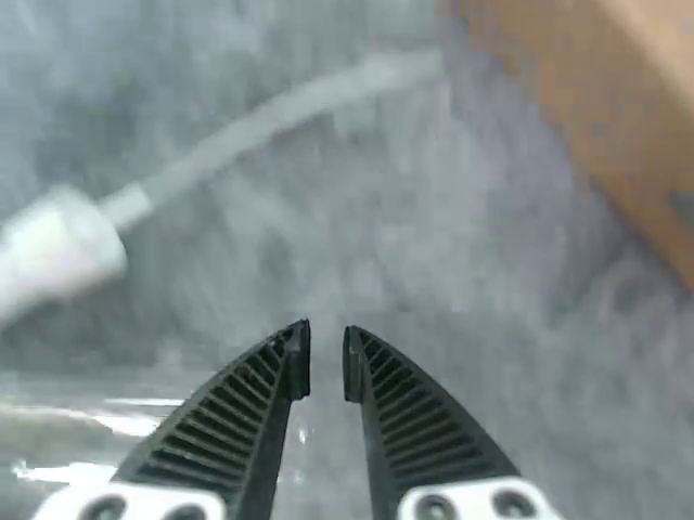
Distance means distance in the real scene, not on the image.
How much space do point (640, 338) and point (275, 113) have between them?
13.9 cm

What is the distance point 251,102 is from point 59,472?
5.13 inches

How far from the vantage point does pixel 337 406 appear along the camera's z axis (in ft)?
0.51

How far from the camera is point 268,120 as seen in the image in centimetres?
15.6

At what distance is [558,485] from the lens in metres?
0.16

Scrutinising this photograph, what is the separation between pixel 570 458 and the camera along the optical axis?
0.16m

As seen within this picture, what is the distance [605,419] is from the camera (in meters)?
0.16

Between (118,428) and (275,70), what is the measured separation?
12.3 centimetres

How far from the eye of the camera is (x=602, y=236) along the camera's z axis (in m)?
0.16

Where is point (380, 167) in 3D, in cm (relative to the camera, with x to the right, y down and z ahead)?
(0.7, -3.0, 15.7)

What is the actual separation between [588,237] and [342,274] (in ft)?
0.27

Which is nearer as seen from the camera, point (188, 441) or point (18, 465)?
point (188, 441)

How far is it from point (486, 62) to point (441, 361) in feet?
0.32

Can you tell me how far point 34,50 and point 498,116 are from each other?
0.492ft

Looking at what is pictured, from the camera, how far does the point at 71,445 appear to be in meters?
0.15

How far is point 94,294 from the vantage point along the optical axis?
0.500 feet

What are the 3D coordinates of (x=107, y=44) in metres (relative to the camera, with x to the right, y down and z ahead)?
(-0.079, -0.069, 0.156)

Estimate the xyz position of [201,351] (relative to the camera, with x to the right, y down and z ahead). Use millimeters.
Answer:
(-49, 28, 153)

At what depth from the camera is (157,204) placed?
0.15 meters

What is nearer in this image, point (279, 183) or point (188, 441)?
point (188, 441)
